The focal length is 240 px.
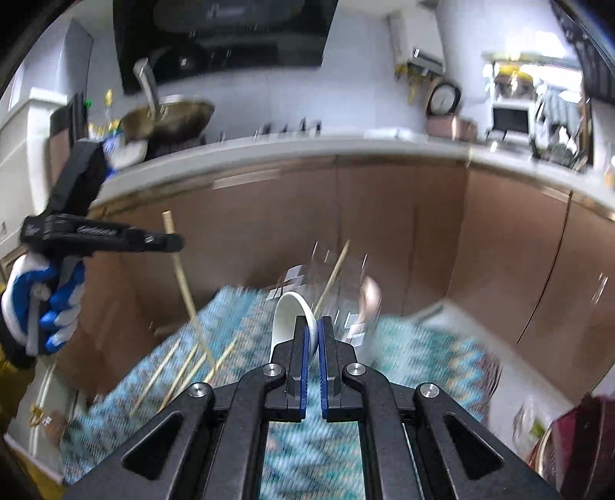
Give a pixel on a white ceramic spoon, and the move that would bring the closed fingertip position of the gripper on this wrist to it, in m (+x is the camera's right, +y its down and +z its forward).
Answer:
(288, 319), offset (-0.016, 0.000, 0.017)

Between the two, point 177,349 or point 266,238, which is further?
point 266,238

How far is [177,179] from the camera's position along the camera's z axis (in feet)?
1.358

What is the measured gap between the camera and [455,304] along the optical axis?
0.978 meters

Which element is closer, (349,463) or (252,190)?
(349,463)

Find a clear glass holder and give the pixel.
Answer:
(331, 285)

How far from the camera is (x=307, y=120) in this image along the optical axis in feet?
3.215

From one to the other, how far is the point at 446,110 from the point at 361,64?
1.953 feet

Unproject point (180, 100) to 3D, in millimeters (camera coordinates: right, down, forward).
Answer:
(-352, -426, 445)

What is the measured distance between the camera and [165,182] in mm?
405

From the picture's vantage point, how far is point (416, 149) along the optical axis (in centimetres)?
60.5

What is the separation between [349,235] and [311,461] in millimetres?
549

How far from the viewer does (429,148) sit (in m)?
0.622

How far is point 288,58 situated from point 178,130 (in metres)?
0.632

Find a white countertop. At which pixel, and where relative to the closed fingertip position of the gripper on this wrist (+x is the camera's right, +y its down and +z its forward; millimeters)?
[308,148], offset (-12, -293, 365)

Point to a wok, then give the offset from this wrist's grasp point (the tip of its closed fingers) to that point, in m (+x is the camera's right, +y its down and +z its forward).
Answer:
(169, 119), offset (-0.389, -0.421, 0.340)

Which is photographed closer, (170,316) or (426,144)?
(170,316)

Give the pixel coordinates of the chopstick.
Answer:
(185, 285)

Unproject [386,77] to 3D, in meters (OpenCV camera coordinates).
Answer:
(0.419, -1.048, 0.997)

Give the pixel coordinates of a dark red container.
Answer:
(577, 442)

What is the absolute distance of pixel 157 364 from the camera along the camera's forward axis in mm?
351

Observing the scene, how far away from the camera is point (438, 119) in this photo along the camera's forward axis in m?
1.022

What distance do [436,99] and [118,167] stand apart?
1.525m
